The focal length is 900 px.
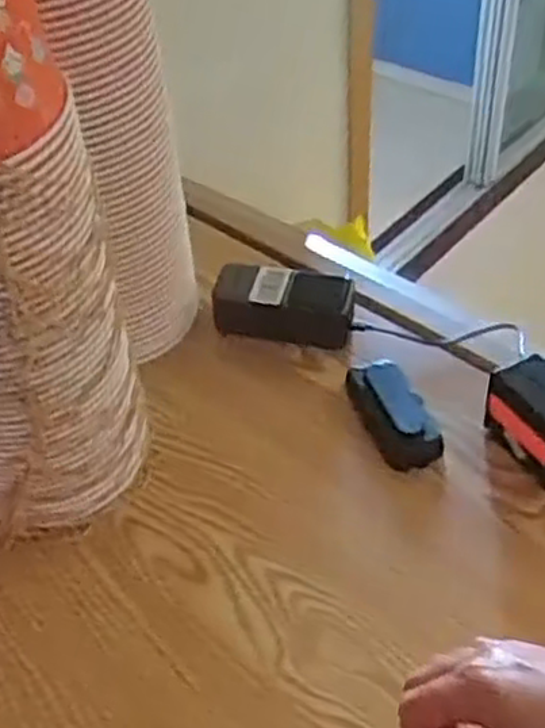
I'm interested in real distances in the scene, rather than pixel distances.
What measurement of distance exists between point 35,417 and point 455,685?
332 millimetres

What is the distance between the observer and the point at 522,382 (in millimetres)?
725

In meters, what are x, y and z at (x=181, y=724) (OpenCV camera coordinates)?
(-0.062, 0.239, 0.622)

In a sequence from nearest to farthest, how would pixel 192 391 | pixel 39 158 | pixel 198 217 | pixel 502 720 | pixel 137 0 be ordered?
pixel 502 720 < pixel 39 158 < pixel 137 0 < pixel 192 391 < pixel 198 217

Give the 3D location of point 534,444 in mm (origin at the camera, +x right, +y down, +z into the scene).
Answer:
(201, 60, 726)

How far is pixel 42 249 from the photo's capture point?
546mm

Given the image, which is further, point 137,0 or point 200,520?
point 200,520

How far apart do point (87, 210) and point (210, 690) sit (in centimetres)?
33.8

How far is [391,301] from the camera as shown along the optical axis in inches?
35.99

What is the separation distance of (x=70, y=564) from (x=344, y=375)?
11.52 inches

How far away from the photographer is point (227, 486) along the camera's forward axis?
0.758 metres

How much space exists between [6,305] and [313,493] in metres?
0.312

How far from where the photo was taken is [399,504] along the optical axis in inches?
29.00

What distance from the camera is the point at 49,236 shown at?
0.545 meters

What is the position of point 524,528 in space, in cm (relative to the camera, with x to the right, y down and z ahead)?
(18.9, 12.3, 72.0)

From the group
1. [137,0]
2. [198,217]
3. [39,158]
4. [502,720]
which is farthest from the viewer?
[198,217]

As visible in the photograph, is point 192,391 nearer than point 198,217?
Yes

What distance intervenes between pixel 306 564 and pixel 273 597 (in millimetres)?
36

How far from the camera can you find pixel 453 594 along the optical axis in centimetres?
67.8

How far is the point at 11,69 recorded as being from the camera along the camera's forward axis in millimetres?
481

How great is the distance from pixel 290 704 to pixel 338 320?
337mm

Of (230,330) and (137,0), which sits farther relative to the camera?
(230,330)

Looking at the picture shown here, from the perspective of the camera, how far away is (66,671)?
64.6cm
